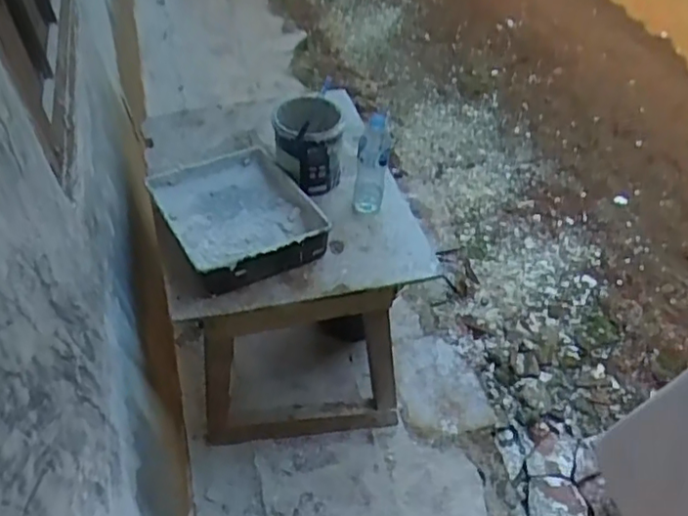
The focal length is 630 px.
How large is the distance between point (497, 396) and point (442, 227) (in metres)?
0.724

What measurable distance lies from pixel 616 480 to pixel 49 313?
2.300 feet

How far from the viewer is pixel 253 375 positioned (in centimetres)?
171.0

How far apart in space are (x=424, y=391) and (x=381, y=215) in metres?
0.558

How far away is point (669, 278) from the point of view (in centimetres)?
214.0

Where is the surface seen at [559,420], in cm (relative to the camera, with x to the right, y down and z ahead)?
(60.4, 45.5, 176.2)

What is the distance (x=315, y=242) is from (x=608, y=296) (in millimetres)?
1255

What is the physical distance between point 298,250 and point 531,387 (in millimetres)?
974

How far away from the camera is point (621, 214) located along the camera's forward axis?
2.360m

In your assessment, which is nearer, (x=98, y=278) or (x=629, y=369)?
(x=98, y=278)

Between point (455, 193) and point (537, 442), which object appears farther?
point (455, 193)

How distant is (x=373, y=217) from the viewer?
142.3 centimetres

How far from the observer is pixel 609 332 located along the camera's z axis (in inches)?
78.38

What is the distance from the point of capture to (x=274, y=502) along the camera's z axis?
1479mm

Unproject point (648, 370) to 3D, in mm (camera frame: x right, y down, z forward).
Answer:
(927, 343, 1908)

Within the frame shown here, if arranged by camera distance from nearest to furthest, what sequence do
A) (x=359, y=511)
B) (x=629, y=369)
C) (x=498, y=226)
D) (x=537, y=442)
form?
(x=359, y=511)
(x=537, y=442)
(x=629, y=369)
(x=498, y=226)

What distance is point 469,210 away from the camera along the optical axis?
240.4 cm

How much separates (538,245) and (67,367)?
1812 millimetres

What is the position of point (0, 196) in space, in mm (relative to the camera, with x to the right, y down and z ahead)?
(-393, -70, 737)

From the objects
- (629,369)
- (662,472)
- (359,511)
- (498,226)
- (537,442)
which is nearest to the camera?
(662,472)

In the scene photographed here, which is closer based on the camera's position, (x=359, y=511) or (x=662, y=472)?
(x=662, y=472)

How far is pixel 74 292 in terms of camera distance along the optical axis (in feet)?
3.081

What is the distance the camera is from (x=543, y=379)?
187.2 centimetres
